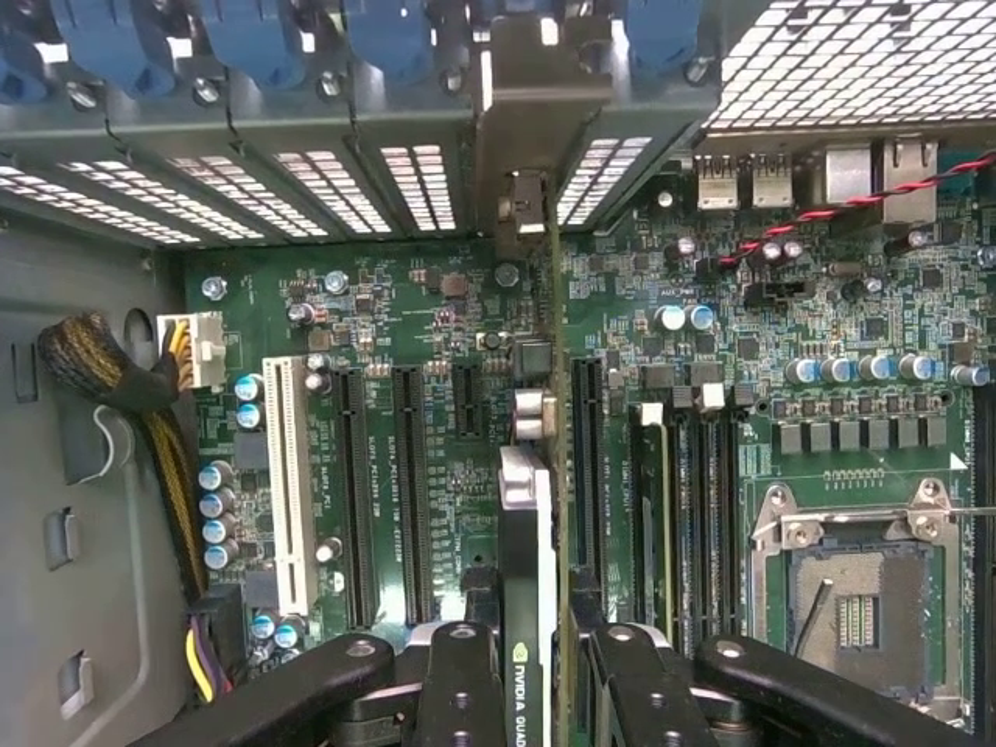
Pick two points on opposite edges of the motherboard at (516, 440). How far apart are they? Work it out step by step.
Physical size ≈ 27.5 cm
Endpoints: (198, 432), (974, 453)
Apparent size = sqrt((974 - 198)^2 + (453 - 432)^2) = 776 px
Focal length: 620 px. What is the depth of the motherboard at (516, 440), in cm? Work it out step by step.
Depth = focal length * physical size / apparent size = 620 * 27.5 / 776 = 22.0 cm
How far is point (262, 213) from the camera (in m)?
0.16
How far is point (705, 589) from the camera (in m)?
0.21
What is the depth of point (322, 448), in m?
0.21
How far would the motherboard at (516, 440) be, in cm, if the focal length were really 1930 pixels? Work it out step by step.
Depth = focal length * physical size / apparent size = 1930 * 27.5 / 776 = 68.4 cm
